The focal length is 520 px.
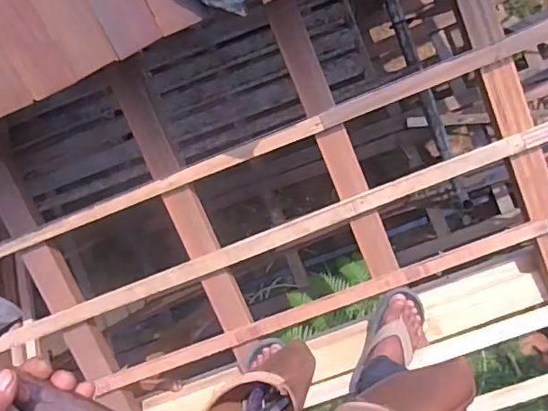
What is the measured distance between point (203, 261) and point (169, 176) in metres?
0.206

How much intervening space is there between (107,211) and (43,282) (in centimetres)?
23.6

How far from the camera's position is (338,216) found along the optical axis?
1138mm

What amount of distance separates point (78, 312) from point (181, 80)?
989 mm

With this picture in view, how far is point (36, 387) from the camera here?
0.421 m

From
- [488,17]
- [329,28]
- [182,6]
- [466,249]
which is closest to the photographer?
[182,6]

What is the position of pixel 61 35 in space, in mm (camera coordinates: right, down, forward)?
(-336, -269, 814)

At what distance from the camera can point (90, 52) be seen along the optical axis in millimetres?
834

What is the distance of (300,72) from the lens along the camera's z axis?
1.106 meters

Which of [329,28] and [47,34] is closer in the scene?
[47,34]

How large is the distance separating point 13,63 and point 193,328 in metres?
1.931

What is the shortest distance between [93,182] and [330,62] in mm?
990

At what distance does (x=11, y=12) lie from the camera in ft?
2.608

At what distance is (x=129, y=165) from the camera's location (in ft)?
6.660

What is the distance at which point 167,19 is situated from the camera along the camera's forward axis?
32.16 inches

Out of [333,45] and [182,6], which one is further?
[333,45]

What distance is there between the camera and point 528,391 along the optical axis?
1.316 m

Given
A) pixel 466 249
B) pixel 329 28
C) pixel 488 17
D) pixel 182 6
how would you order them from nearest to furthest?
pixel 182 6 → pixel 488 17 → pixel 466 249 → pixel 329 28

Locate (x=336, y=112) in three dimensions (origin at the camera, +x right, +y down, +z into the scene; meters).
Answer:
(0.131, -0.199, 1.108)

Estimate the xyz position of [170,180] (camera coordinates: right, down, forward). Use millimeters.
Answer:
(-226, -56, 1131)

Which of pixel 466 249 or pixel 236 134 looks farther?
pixel 236 134

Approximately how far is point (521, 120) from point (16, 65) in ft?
3.197

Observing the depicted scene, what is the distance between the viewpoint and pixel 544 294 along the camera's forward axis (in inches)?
47.81
